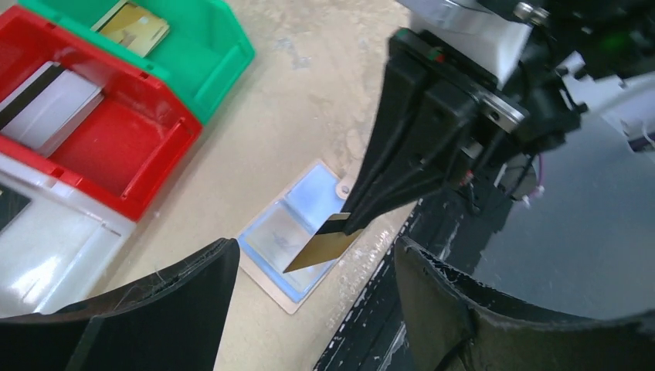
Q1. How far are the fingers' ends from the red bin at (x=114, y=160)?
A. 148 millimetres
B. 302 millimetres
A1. B.

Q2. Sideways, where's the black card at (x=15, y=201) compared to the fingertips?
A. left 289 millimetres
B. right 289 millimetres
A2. A.

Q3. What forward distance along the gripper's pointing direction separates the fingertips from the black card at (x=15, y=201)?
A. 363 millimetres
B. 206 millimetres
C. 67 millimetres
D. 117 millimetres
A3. D.

